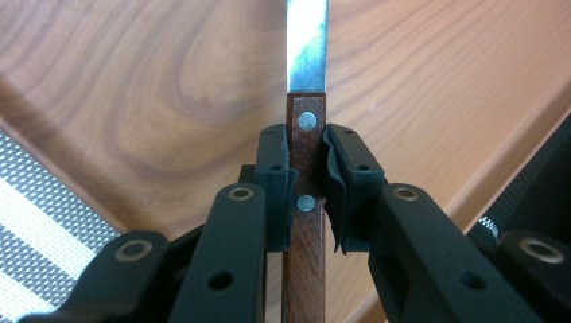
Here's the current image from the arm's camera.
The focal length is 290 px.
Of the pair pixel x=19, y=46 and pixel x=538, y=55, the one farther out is pixel x=538, y=55.
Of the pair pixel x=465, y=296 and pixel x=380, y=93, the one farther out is pixel x=380, y=93.
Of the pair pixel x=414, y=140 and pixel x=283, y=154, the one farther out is pixel x=414, y=140.
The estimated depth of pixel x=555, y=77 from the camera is 19 centimetres.
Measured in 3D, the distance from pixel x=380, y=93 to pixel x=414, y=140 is 3 centimetres.
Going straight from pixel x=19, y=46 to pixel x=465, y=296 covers 14 centimetres.
